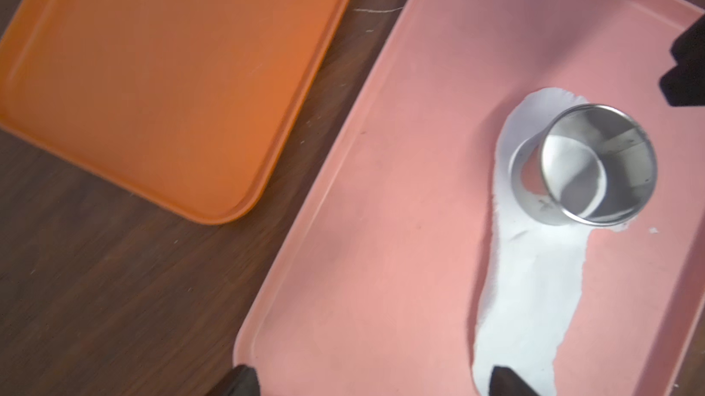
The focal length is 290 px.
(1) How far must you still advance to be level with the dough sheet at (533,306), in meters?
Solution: Roughly 0.083 m.
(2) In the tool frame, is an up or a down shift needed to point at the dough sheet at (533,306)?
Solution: Down.
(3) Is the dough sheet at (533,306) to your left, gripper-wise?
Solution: No.
